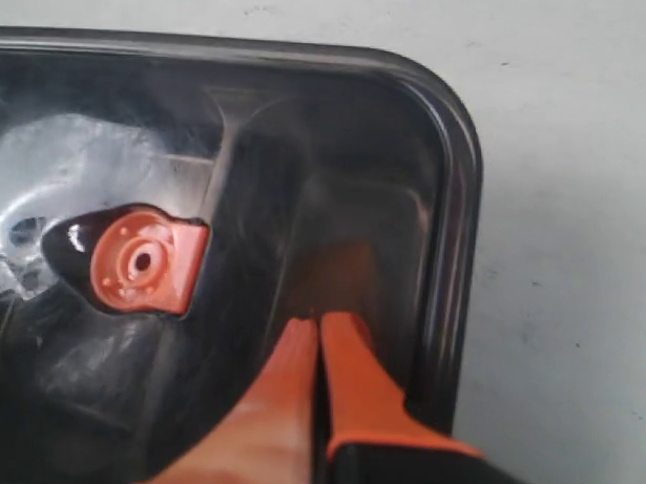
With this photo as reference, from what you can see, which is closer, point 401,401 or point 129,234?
point 401,401

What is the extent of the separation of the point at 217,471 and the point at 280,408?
0.02 meters

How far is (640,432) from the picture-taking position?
174 millimetres

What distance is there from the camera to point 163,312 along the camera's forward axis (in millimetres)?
148

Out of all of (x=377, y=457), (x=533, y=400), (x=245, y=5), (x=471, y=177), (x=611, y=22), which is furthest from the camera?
(x=245, y=5)

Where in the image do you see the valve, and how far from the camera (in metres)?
(141, 262), 0.155 metres

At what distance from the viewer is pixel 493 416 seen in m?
0.19

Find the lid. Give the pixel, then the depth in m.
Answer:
(445, 144), 0.143 m

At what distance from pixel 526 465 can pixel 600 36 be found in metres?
0.17

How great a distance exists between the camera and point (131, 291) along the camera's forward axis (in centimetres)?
15.3

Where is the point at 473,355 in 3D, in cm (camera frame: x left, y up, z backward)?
(-5.5, -4.1, -19.3)

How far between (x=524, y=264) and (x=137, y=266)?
13.8cm

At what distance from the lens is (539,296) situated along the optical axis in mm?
193

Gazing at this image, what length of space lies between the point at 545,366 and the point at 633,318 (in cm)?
3.4

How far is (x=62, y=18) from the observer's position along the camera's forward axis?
30.1cm

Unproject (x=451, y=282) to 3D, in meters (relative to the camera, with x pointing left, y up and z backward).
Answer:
(-0.032, -0.010, -0.132)

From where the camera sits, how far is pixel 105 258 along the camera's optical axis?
15.8 centimetres

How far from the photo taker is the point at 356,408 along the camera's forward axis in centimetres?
8.0

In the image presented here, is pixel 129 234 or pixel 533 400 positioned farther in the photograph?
pixel 533 400
